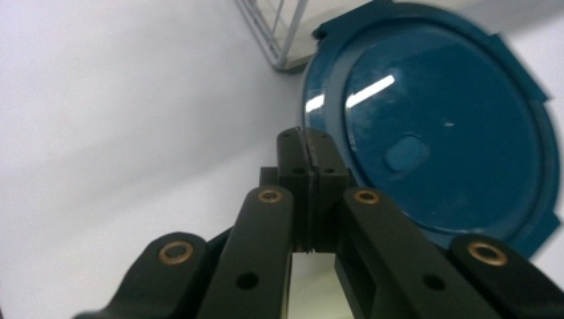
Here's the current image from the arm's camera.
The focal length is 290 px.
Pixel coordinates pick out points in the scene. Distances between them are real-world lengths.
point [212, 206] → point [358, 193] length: 113 mm
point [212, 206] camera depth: 171 mm
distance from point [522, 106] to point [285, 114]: 135 mm
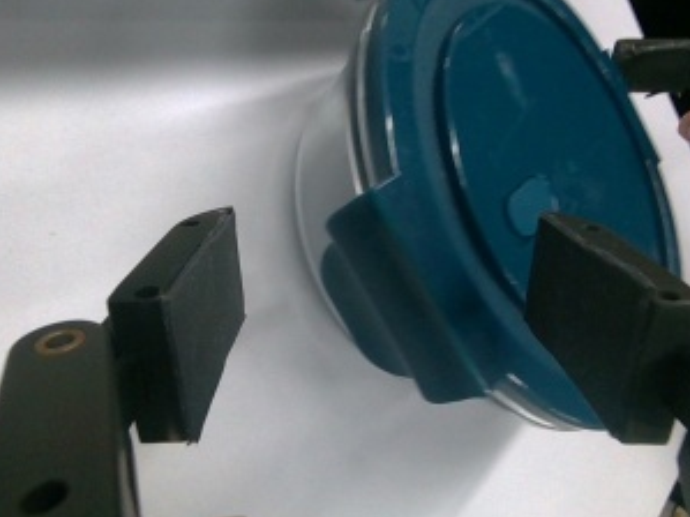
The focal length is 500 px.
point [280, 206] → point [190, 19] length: 67 mm
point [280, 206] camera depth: 166 mm
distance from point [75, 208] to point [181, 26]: 72 mm
